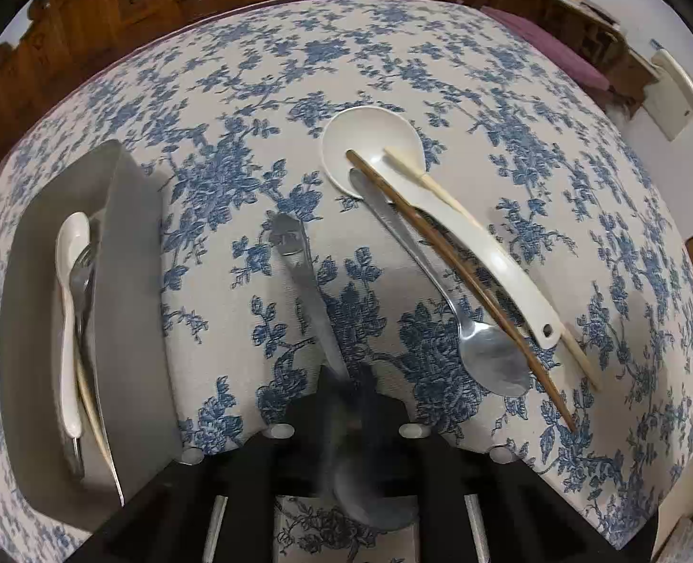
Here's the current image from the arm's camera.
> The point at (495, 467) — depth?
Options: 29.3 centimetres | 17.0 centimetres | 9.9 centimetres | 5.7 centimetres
5.7 centimetres
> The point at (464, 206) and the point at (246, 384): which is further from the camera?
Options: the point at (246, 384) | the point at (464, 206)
the point at (464, 206)
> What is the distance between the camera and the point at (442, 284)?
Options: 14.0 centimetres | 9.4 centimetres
14.0 centimetres
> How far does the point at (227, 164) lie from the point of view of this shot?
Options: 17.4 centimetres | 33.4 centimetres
17.4 centimetres
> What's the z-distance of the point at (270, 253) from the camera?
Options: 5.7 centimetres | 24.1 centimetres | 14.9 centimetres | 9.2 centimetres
14.9 centimetres
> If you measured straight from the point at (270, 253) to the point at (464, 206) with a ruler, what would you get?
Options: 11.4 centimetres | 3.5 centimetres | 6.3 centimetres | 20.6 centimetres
11.4 centimetres
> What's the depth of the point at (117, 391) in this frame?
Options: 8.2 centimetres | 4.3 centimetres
8.2 centimetres
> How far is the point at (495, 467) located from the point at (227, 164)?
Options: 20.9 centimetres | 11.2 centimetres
20.9 centimetres
